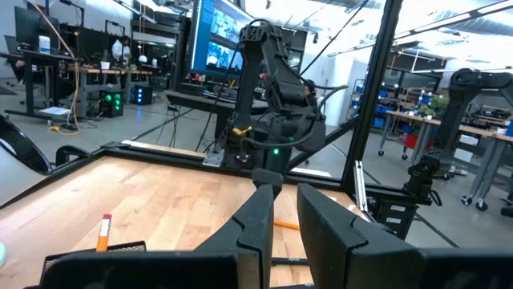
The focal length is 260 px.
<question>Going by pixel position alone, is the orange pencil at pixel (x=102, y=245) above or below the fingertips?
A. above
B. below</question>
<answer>B</answer>
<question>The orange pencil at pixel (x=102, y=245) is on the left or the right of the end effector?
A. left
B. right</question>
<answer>A</answer>
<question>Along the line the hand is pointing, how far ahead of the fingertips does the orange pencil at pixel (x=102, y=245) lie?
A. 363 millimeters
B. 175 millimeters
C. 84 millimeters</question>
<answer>C</answer>
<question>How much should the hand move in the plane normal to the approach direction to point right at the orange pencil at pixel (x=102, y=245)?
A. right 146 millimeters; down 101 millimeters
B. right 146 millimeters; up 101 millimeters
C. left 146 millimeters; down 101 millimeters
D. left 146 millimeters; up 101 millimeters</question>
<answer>C</answer>
